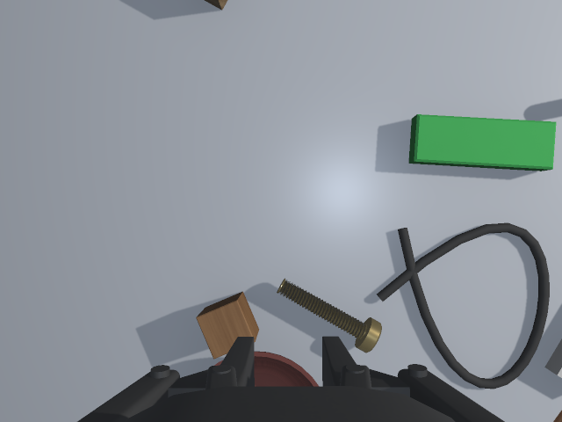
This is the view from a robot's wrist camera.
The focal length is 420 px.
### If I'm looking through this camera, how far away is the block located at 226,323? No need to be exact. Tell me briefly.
28 cm or so.

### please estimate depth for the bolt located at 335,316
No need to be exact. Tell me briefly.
Approximately 29 cm.

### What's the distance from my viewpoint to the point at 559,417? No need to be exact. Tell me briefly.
That's 102 cm.

